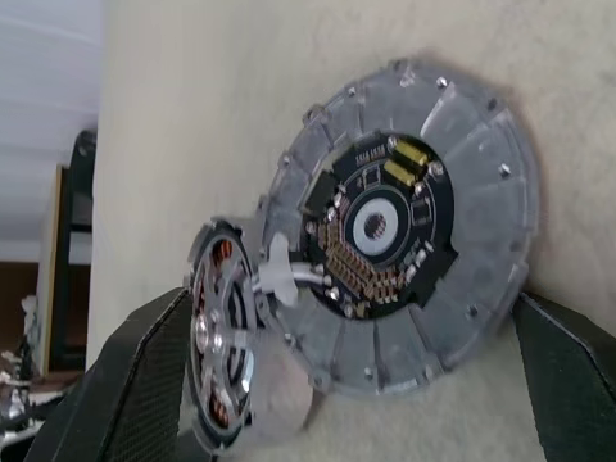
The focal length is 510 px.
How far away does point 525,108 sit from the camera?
0.12 meters

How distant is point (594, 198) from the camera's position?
108 mm

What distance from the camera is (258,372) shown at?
6.72 inches

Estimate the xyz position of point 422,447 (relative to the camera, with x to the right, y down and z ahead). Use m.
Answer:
(0.032, 0.060, 0.141)

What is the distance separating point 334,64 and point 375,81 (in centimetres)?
5.2

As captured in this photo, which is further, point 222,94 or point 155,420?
point 222,94

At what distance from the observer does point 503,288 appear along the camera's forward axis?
4.35 inches

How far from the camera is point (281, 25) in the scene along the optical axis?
9.76 inches

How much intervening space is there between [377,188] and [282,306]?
0.158ft

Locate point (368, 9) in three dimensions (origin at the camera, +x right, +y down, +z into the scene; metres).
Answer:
(0.022, -0.081, 0.185)

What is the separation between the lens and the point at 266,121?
252 mm

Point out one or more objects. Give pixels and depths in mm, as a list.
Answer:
- lid (407,223): 136 mm

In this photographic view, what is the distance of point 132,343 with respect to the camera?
0.08 meters

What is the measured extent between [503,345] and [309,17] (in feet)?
0.55

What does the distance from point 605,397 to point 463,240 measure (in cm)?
5.4

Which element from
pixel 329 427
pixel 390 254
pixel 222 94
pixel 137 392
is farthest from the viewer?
pixel 222 94

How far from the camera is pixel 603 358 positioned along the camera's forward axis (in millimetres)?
76

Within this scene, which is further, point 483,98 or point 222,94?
point 222,94
